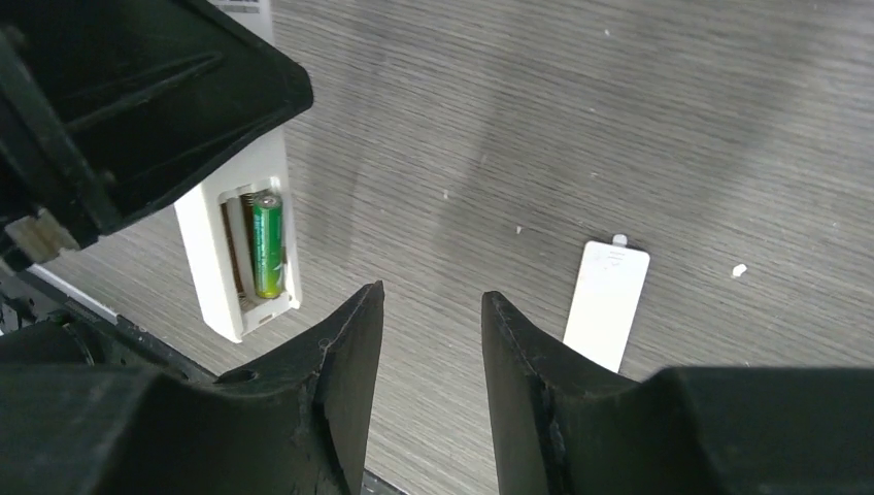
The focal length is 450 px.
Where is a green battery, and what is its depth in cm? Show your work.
Location: (268, 260)
Opposite edges: (267, 193), (267, 298)
Apparent span = 298 - 193 = 105 px
Real span: about 4.1 cm
Distance from the camera = focal length * real span / apparent span = 450 * 4.1 / 105 = 17.6 cm
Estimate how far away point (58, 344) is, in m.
0.305
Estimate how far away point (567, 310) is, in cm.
18.8
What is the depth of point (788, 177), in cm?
14.5
